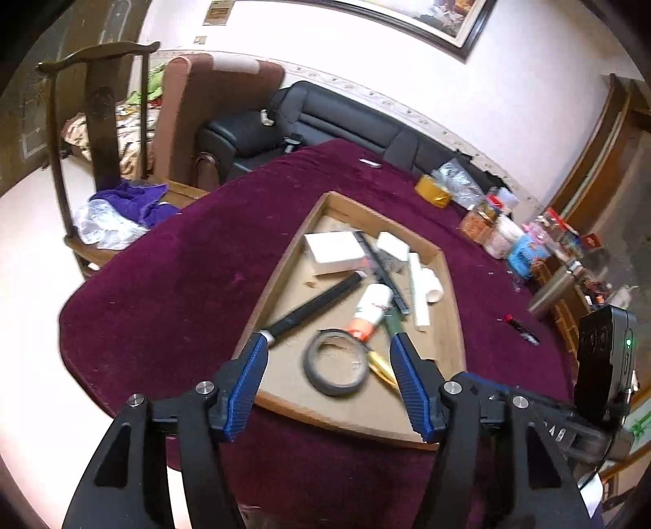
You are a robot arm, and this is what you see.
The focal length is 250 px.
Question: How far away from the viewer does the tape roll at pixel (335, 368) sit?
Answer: 203 millimetres

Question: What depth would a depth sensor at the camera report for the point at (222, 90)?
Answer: 969 millimetres

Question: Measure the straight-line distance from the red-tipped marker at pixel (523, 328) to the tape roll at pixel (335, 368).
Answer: 435 millimetres

